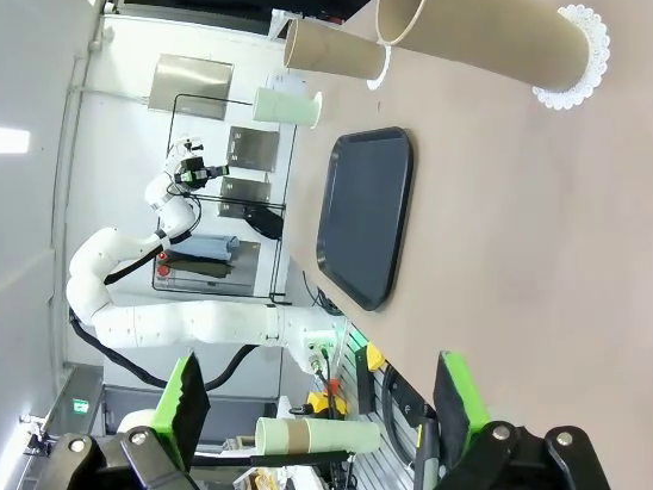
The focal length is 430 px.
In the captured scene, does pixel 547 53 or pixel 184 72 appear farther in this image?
pixel 184 72

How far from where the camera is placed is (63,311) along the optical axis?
3.911 metres

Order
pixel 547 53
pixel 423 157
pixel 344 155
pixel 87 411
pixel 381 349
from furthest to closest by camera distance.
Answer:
1. pixel 87 411
2. pixel 344 155
3. pixel 381 349
4. pixel 423 157
5. pixel 547 53

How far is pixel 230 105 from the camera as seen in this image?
160.65 inches

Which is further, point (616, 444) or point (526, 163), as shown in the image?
point (526, 163)

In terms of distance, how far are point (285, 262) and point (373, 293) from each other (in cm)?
382.0

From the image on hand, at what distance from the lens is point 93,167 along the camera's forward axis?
3.830 metres

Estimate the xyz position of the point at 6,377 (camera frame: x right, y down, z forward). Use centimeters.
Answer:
(-261.0, 109.1, 274.9)

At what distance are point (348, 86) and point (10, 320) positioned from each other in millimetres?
3406

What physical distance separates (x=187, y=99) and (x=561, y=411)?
4.284 metres

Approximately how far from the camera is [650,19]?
215mm

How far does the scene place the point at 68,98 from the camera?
3.419 metres

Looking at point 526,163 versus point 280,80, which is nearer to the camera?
point 526,163

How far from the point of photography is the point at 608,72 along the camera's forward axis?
10.26 inches

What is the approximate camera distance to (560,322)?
29.9 centimetres

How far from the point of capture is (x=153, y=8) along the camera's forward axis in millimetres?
3729

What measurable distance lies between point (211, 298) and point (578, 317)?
13.798ft

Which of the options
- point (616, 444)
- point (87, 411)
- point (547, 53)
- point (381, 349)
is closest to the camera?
point (616, 444)

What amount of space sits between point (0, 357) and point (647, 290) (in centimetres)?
378.3

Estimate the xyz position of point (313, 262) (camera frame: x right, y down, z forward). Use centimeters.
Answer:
(-2.7, 3.9, 93.3)

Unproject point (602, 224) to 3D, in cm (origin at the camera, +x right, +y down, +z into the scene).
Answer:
(19.9, -1.4, 26.9)

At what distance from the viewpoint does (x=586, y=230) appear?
0.926 feet

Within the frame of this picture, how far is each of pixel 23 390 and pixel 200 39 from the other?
12.415 ft
